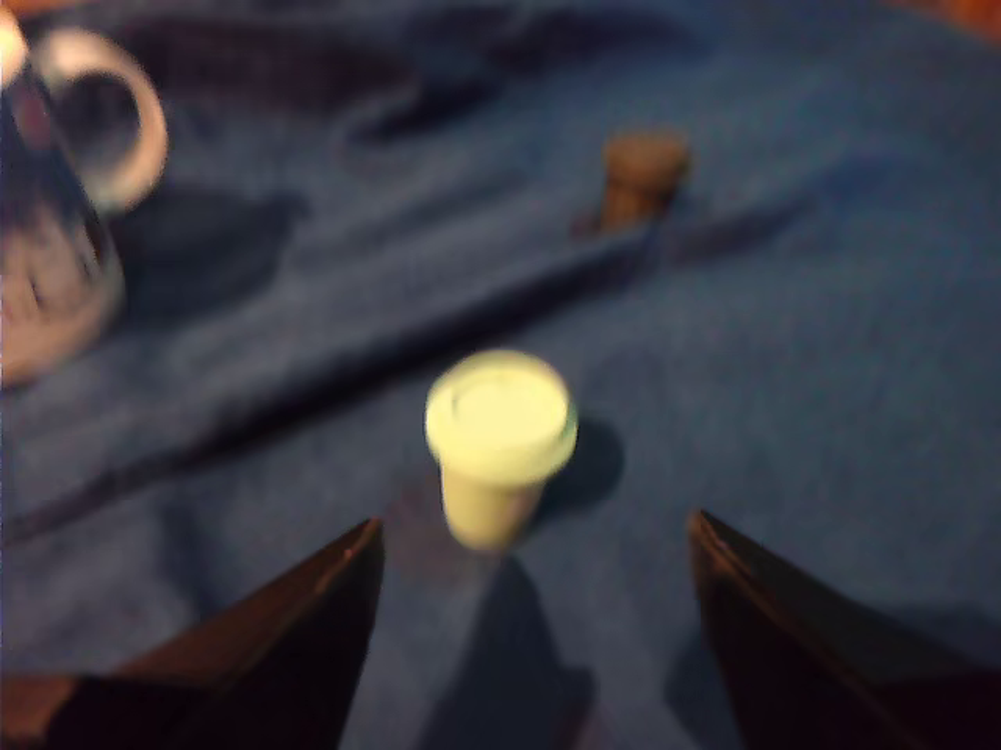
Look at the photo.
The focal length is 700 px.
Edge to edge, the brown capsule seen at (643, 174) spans 3 centimeters.
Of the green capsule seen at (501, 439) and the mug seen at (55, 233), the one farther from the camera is the mug.
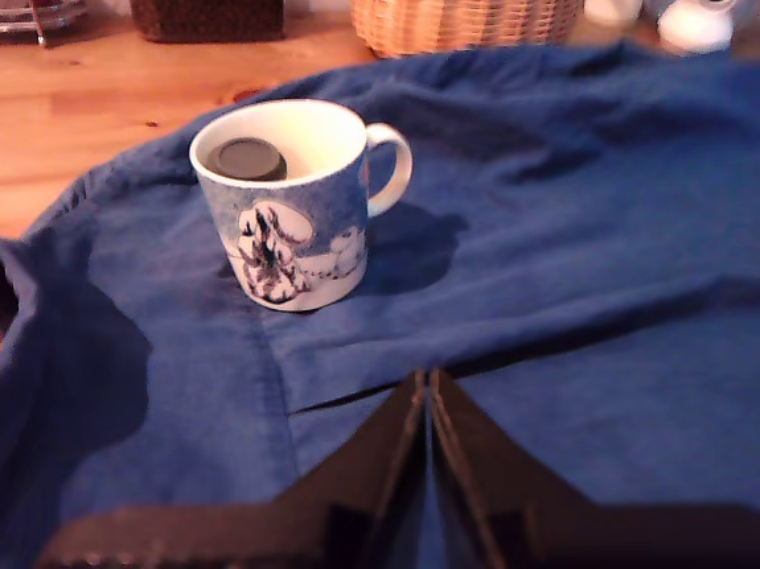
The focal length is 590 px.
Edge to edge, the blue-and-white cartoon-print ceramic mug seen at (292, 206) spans 11 centimeters.
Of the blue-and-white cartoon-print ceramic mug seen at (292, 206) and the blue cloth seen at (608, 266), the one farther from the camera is the blue cloth.
